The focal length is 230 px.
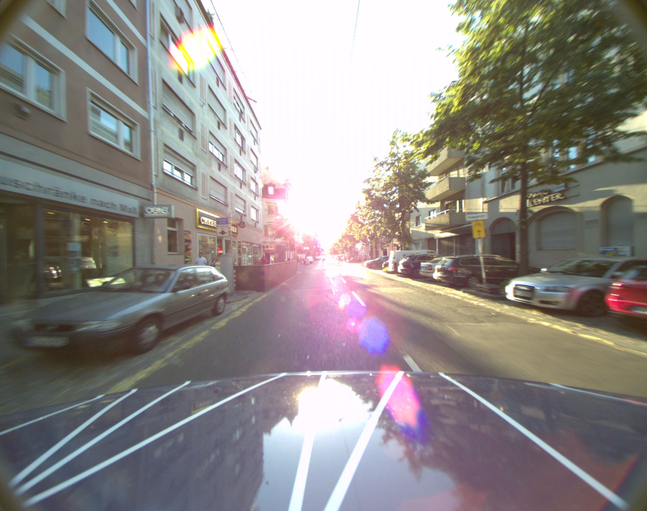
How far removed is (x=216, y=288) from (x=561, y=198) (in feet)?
53.7

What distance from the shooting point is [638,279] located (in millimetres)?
4205

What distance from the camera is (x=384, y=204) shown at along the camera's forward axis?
19.3 metres

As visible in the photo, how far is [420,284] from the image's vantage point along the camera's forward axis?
13141 mm

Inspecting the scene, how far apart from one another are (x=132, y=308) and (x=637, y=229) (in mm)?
16277

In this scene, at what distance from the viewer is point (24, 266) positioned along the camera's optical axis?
6.00m

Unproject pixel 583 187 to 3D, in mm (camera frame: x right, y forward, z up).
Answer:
(12080, 10624, 3317)

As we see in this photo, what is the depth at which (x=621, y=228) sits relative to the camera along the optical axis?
9.45 meters

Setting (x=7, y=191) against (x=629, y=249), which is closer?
(x=7, y=191)

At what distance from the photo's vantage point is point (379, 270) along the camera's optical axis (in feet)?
81.9

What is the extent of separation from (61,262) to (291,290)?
347 inches

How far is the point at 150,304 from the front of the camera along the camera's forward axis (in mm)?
4060

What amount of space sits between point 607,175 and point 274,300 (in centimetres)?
1506

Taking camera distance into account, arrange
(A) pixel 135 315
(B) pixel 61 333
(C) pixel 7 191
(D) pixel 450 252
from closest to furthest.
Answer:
(B) pixel 61 333, (A) pixel 135 315, (C) pixel 7 191, (D) pixel 450 252

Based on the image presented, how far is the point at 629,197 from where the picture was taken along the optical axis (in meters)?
9.03

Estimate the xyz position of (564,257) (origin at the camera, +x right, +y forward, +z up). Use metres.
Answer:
(12.36, 11.73, 0.05)

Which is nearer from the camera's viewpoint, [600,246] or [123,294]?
[123,294]

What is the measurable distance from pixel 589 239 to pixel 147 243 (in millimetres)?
19208

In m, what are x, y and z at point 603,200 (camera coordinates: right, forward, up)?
(12.10, 9.87, 2.50)

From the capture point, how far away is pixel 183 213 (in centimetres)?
1139

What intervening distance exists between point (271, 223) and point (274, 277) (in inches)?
1147

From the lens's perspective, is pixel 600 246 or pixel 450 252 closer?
pixel 600 246

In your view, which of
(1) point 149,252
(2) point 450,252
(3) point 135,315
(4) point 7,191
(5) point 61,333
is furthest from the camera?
(2) point 450,252
